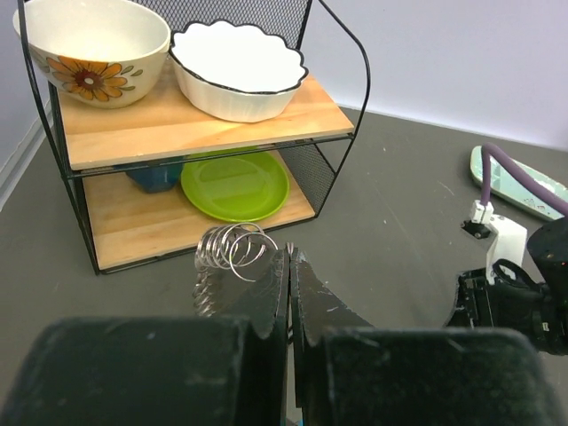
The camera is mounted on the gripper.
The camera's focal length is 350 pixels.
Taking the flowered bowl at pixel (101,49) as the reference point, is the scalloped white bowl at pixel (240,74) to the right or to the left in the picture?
right

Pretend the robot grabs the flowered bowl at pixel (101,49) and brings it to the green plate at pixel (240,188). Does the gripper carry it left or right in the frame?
right

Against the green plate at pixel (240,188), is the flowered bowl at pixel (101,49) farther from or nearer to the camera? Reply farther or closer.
closer

